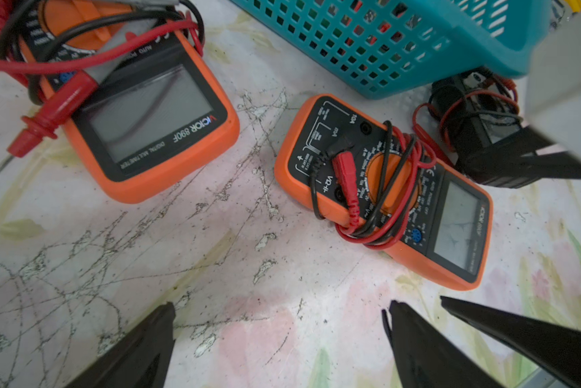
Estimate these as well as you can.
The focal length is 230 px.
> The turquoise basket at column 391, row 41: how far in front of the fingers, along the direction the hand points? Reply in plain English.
The fingertips would come level with the turquoise basket at column 391, row 41 after a forward move of 11.0 centimeters.
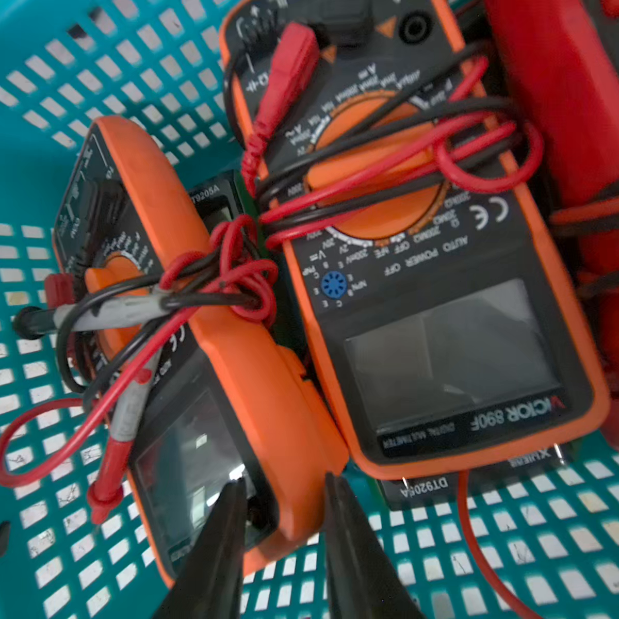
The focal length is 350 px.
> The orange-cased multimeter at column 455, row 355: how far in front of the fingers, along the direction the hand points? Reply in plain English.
The fingertips would come level with the orange-cased multimeter at column 455, row 355 after a forward move of 2.8 centimeters.
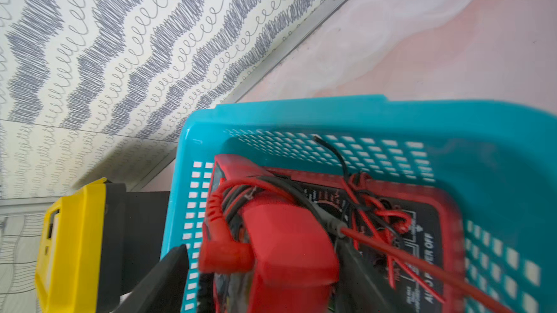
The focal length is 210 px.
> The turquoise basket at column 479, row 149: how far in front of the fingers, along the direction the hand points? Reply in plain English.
The fingertips would come level with the turquoise basket at column 479, row 149 after a forward move of 1.0 centimeters.
